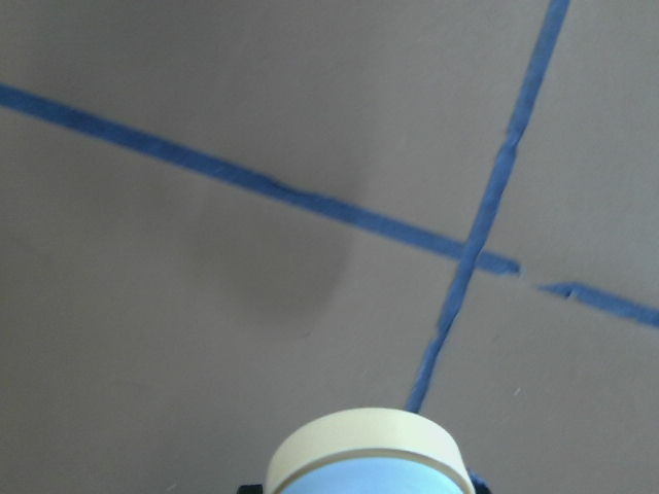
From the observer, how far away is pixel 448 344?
254mm

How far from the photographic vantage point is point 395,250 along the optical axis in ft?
0.81

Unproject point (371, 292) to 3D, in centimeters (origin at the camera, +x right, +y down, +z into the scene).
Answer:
(2.1, 2.2, 24.8)

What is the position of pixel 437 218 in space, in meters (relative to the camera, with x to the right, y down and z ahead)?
(0.055, -0.016, 0.246)

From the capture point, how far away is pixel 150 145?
0.753 feet

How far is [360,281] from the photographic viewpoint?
0.25 meters

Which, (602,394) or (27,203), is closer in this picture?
(27,203)

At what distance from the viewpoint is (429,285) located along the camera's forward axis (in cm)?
25.0

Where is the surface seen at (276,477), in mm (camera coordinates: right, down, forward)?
(-14, 60, 127)

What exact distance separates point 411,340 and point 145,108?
175 mm

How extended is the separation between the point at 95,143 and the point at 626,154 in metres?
0.27

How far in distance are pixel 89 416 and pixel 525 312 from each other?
0.764 feet

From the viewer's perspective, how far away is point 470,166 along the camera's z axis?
0.803ft

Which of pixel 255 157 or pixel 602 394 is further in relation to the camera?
pixel 602 394

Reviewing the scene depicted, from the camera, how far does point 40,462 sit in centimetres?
24.2

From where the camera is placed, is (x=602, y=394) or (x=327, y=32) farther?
(x=602, y=394)

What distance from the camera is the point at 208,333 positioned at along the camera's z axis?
0.24 meters

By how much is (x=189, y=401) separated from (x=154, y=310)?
0.05 m

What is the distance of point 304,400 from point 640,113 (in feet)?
0.76

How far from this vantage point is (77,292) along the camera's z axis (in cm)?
23.4

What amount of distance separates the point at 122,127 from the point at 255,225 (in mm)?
78
